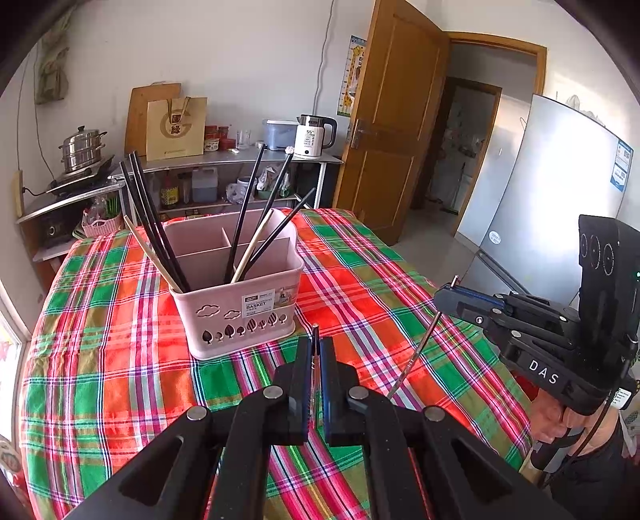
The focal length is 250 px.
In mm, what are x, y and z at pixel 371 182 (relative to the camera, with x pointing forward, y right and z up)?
(1488, 350, 636)

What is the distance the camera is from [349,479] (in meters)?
0.189

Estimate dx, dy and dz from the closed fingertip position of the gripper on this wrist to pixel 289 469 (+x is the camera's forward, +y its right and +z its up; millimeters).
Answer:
(60, -27, -153)

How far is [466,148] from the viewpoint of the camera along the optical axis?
9.555ft

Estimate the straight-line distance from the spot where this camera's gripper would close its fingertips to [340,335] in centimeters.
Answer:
21.4

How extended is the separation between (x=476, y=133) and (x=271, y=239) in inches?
153.84

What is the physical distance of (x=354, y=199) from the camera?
1511 mm

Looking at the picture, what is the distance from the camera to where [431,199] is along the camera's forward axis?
10.641 ft

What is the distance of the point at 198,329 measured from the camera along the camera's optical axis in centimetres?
24.4

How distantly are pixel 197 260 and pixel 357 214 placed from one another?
4.887 ft

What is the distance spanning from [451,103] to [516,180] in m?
2.663

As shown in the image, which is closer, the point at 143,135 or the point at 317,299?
the point at 317,299

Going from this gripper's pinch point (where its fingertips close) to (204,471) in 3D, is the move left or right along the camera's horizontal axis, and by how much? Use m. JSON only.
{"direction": "left", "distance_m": 0.031}

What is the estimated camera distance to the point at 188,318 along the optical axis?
22.9 centimetres

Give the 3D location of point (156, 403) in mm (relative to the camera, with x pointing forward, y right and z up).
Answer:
(207, -180, -138)

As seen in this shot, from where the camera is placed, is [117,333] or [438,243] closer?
[117,333]

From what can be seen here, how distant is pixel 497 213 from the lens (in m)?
0.786

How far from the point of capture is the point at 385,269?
0.492 meters

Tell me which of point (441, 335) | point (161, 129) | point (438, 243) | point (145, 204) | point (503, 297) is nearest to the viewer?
point (503, 297)

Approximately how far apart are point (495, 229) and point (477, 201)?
6.375 ft

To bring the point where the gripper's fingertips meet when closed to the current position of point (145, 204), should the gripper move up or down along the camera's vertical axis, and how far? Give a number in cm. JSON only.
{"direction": "up", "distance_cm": 10.1}

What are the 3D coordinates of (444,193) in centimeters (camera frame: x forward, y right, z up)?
(331.9, 199.7, 135.0)

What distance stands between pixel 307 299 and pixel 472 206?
281.4cm

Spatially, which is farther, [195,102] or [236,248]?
[195,102]

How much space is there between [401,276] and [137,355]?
475 mm

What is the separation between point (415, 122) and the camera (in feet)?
4.430

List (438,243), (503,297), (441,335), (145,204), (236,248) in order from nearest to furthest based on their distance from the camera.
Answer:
(503,297)
(145,204)
(236,248)
(441,335)
(438,243)
